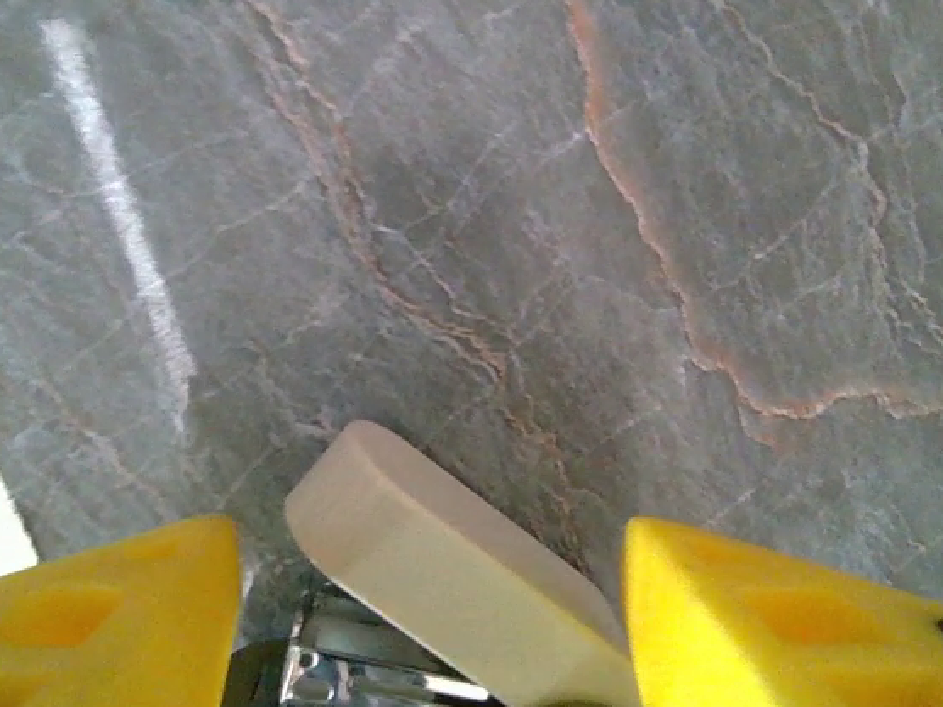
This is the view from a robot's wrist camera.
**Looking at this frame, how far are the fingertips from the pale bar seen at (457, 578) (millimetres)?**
About 6 millimetres.

